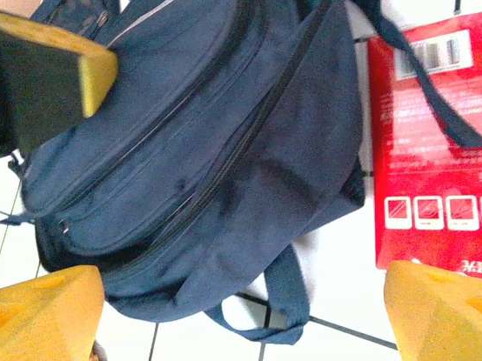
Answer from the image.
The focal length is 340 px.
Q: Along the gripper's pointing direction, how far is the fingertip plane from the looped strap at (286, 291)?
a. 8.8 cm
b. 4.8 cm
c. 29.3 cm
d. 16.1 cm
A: a.
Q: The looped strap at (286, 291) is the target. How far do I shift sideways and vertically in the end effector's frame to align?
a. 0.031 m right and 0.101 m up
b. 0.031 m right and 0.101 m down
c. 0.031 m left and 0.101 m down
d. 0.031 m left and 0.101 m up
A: b.
